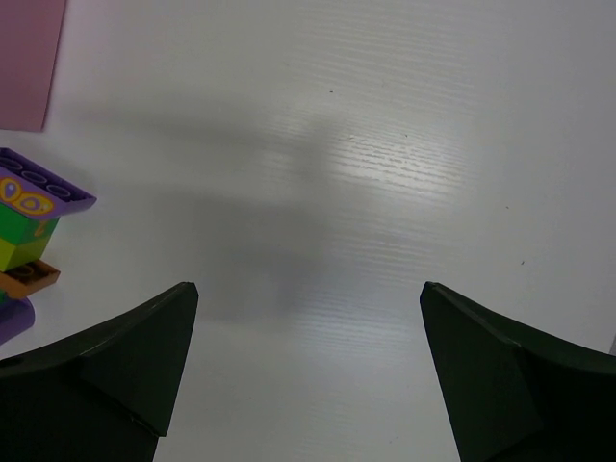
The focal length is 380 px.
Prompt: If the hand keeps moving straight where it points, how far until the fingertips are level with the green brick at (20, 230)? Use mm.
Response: 66 millimeters

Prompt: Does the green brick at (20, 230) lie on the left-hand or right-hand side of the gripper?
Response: left

